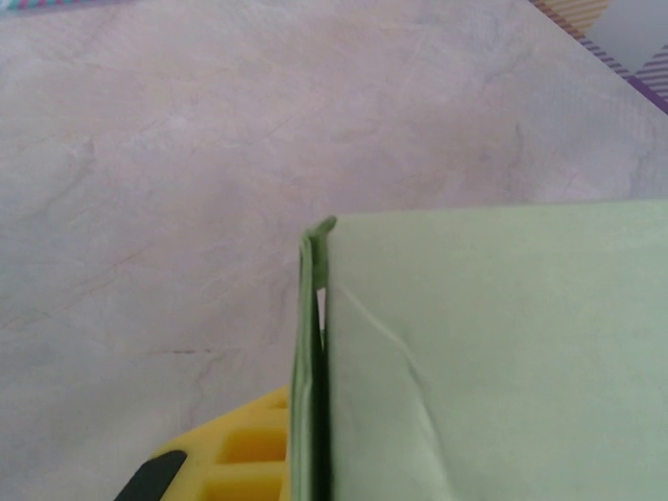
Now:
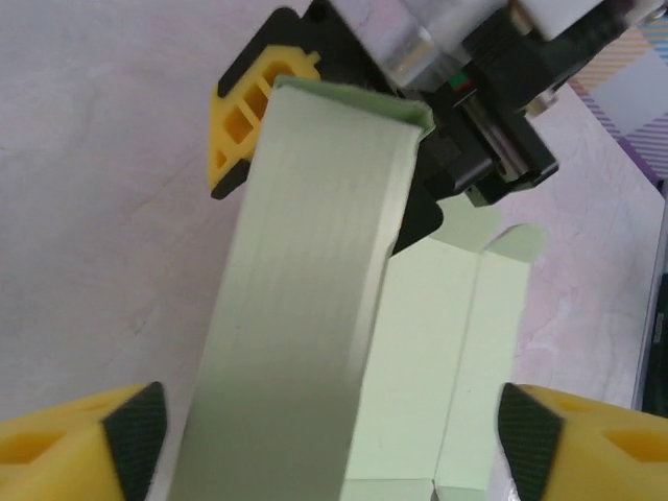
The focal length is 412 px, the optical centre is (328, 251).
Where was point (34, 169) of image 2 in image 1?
[233, 372]
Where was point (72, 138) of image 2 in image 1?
[267, 333]
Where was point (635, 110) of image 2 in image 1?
out of view
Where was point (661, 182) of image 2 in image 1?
out of view
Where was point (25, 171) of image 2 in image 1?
[225, 375]
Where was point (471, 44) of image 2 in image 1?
moved
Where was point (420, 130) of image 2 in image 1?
moved
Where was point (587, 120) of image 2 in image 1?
out of view
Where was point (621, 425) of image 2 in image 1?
on the gripper
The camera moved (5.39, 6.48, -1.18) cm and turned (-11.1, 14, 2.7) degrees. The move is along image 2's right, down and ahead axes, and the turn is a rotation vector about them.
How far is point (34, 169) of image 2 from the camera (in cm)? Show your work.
In image 1: (233, 372)
Lens distortion: small
Corrected for the turn = (233, 372) rotated by (11.1, -14, -2.7) degrees = (129, 302)
Disparity in y = 302 - 169 = 133 px
Pixels from centre = 302 - 251 = 51 px
Depth = (focal length · move down - pixels from centre · move ahead) / disparity = (412 · 6.48 - 51 · (-1.18)) / 133 = (2669.76 - (-60.18)) / 133 = 2729.94 / 133 = 20.5 cm
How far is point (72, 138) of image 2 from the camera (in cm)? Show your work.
In image 1: (267, 333)
Lens distortion: small
Corrected for the turn = (267, 333) rotated by (11.1, -14, -2.7) degrees = (163, 260)
Disparity in y = 260 - 138 = 122 px
Pixels from centre = 260 - 251 = 9 px
Depth = (focal length · move down - pixels from centre · move ahead) / disparity = (412 · 6.48 - 9 · (-1.18)) / 122 = (2669.76 - (-10.62)) / 122 = 2680.38 / 122 = 22.0 cm
